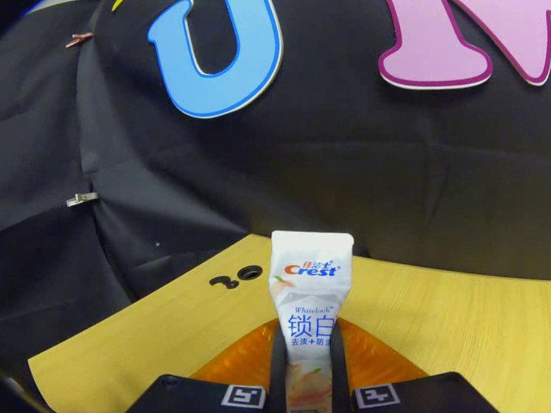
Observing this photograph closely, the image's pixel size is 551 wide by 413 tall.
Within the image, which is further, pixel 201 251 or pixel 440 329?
pixel 201 251

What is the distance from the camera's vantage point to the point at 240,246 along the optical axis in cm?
61.2

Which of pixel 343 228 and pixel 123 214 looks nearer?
pixel 343 228

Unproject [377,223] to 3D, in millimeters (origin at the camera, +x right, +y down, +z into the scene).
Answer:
(164, 31, 382)

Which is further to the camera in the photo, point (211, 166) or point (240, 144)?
point (211, 166)

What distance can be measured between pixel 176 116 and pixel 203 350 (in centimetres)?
51.6

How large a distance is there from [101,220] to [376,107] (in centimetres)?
84.6

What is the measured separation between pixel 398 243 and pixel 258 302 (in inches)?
10.18

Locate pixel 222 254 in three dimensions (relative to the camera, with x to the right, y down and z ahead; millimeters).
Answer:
(-130, 129, 591)

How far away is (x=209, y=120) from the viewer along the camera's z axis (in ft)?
1.51

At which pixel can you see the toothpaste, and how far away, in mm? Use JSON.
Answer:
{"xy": [310, 306], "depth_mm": 118}

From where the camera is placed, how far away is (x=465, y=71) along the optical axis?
0.18m

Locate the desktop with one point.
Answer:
[501,330]

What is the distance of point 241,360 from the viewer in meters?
0.09

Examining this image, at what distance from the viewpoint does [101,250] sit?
689mm

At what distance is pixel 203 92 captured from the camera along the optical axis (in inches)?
16.17

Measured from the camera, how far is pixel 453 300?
271 millimetres

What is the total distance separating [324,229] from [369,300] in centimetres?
17.9

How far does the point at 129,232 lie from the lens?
727 mm
